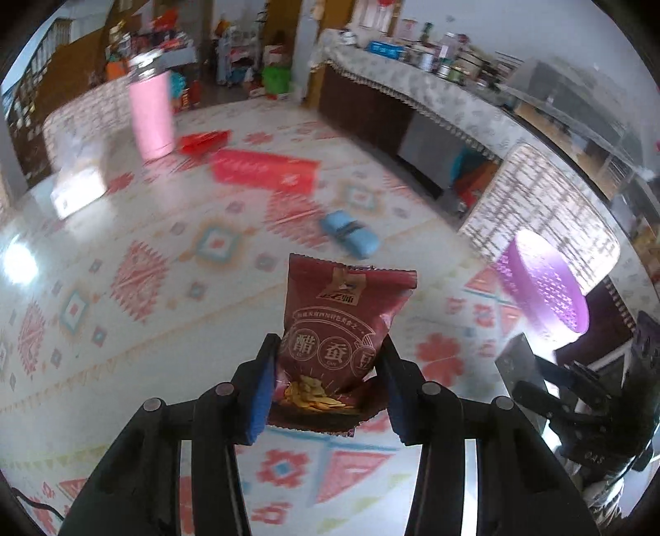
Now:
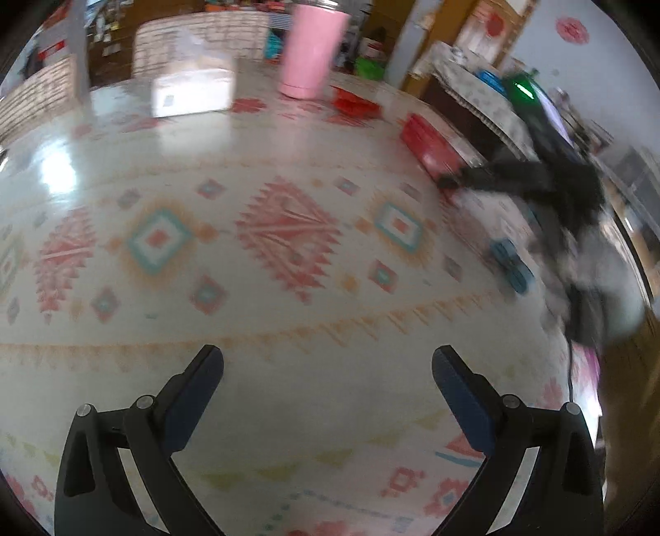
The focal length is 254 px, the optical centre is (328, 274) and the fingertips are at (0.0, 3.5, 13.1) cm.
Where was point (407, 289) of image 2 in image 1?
[215, 295]
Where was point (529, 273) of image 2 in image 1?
[370, 234]
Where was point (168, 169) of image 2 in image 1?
[73, 260]
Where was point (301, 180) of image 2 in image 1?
[148, 236]
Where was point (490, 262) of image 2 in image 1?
[321, 240]
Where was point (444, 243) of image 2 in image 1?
[261, 242]
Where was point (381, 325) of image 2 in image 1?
[193, 328]
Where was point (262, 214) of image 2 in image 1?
[123, 274]
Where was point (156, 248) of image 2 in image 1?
[73, 316]
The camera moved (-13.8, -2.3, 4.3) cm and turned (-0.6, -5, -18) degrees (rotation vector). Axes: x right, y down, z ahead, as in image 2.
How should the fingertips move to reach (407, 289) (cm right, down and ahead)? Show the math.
Match in image 1: (215, 295)
Lens distortion: too large to triangulate
Depth ≈ 17.3 cm
Right of the camera = (x − centre x) × depth / focal length = (407 − 328) × 17.3 / 254 = 5.4 cm
Down from the camera = (y − centre y) × depth / focal length = (289 − 274) × 17.3 / 254 = 1.0 cm
Offset = (right, down, depth) − fingertips = (5.4, 1.0, 17.3) − (0.0, 3.5, 13.1) = (5.4, -2.5, 4.2) cm
Between the fingers? no
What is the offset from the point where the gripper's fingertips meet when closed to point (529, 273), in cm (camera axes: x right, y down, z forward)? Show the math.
Match in image 1: (370, 234)
Lens distortion: too large to triangulate
Depth ≈ 20.4 cm
Right of the camera ≈ 21.0 cm
Down from the camera ≈ -0.1 cm
Offset = (right, down, depth) − fingertips = (21.0, -0.1, 20.4) − (0.0, 3.5, 13.1) = (21.0, -3.6, 7.3) cm
Between the fingers? no
